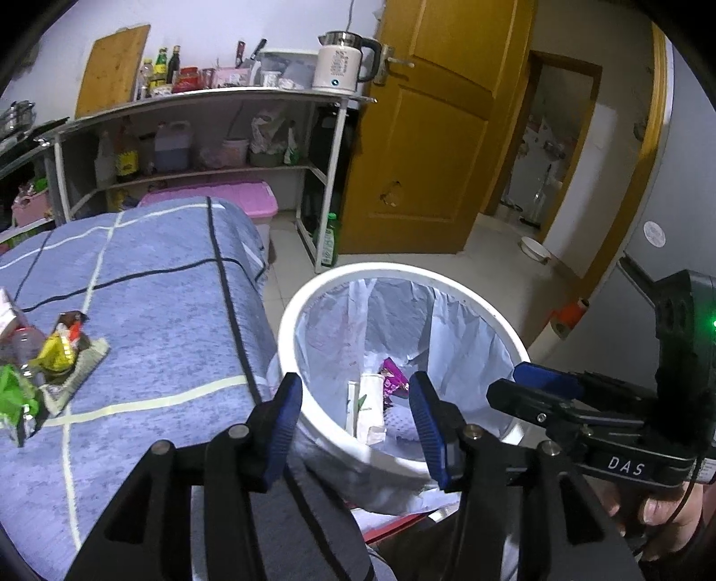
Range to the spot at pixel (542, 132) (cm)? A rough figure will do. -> 204 centimeters
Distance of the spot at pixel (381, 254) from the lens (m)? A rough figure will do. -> 1.36 meters
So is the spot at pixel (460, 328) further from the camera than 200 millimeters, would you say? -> Yes
